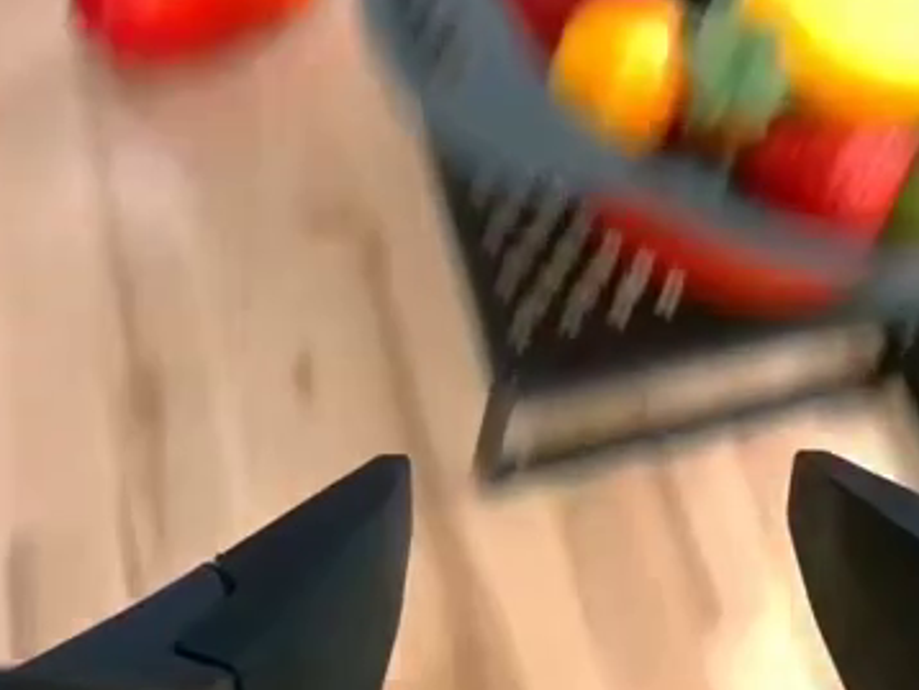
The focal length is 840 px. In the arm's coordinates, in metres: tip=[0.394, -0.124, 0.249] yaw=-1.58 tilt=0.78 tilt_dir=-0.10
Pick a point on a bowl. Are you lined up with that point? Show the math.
Bowl: at (802, 78)
Going straight down, the gripper lands at: (504, 657)
Error right in the picture ~ 0.052 m
Error up in the picture ~ 0.106 m
Picture right, in the arm's axes = (cos(yaw), sin(yaw)) = (cos(-1.58), sin(-1.58)) = (-0.009, -1.000)
Picture up, in the arm's axes = (-sin(yaw), cos(yaw)) = (1.000, -0.009)
Move = error right * picture right + error up * picture up = 0.052 * (-0.009, -1.000) + 0.106 * (1.000, -0.009) = (0.106, -0.053) m
Target = tip + move = (0.394, -0.124) + (0.106, -0.053) = (0.500, -0.177) m
Length of the move = sqrt(0.106**2 + (-0.053)**2) = 0.119 m
Lined up (within 0.02 m)? 0.119 >= 0.02, so no
